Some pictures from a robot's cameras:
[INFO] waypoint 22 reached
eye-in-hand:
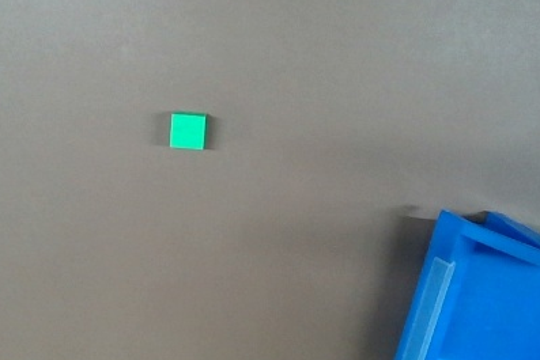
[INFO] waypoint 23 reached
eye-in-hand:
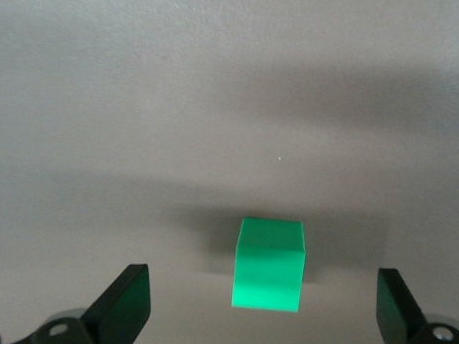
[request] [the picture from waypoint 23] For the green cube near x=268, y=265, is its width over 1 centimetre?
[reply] yep
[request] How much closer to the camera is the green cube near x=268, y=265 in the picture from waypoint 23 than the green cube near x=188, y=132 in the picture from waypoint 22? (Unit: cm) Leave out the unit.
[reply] 37.8
